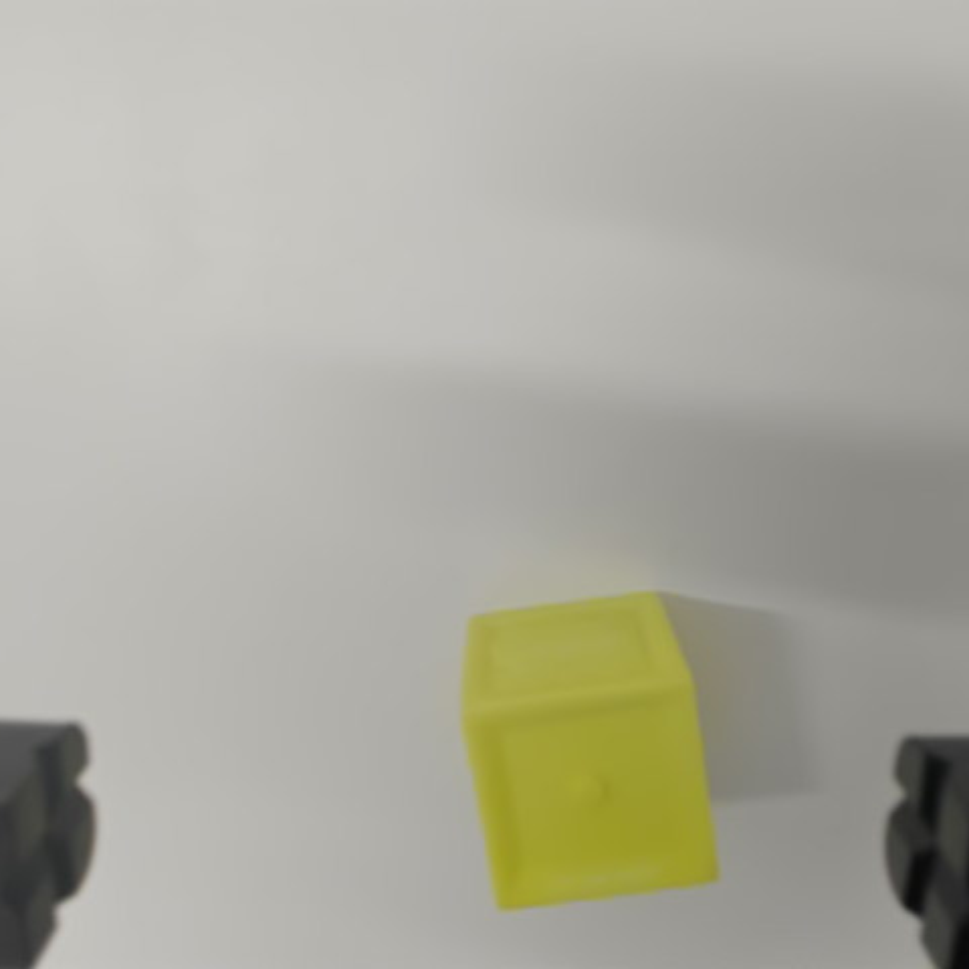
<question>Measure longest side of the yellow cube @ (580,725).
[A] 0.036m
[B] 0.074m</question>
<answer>B</answer>
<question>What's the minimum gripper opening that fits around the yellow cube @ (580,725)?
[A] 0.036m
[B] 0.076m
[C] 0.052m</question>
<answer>C</answer>
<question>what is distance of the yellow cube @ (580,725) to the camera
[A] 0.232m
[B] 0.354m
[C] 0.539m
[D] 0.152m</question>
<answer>A</answer>
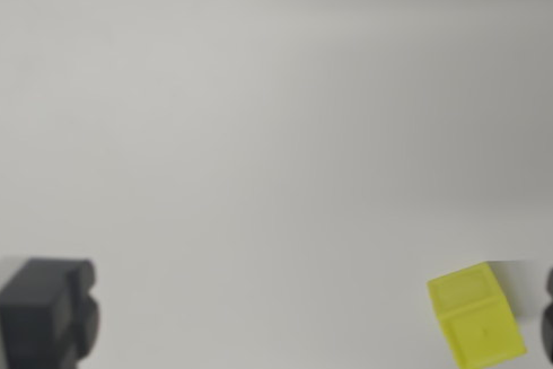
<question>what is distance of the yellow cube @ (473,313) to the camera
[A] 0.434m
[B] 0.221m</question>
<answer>A</answer>
